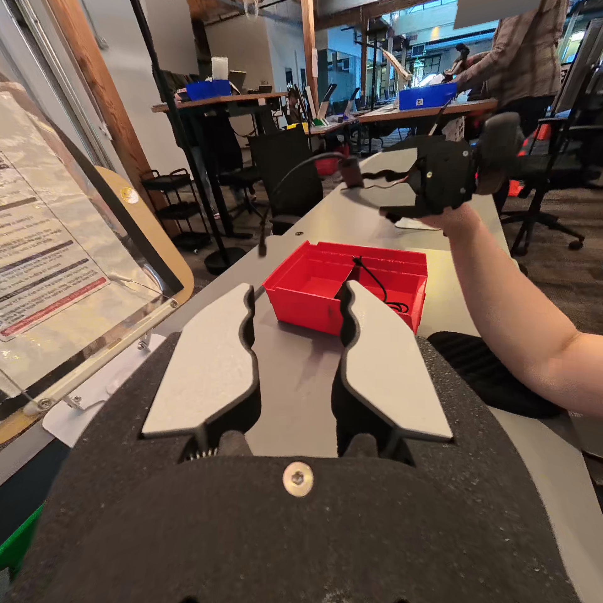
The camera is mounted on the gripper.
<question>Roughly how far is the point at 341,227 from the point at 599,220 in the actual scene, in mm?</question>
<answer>2688 mm</answer>
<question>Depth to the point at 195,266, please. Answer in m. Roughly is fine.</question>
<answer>2.37 m</answer>
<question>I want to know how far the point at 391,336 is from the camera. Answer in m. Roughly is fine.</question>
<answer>0.09 m</answer>
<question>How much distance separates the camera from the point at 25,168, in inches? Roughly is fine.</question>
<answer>12 in</answer>
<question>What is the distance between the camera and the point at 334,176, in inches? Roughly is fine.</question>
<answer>178 in</answer>
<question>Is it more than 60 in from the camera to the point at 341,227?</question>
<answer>no</answer>
